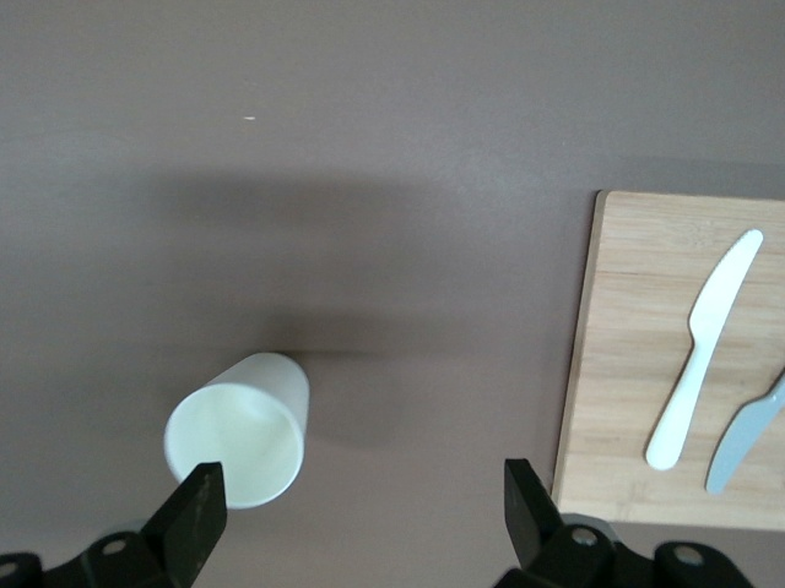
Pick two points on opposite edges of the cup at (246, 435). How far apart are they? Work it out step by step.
True size ≈ 7.7 cm
Opposite edges: (210, 381), (284, 491)
Size in the image = √((284 - 210)² + (491 - 381)²) = 133 px
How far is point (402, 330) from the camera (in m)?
0.332
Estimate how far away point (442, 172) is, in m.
0.309
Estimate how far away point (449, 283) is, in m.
0.325
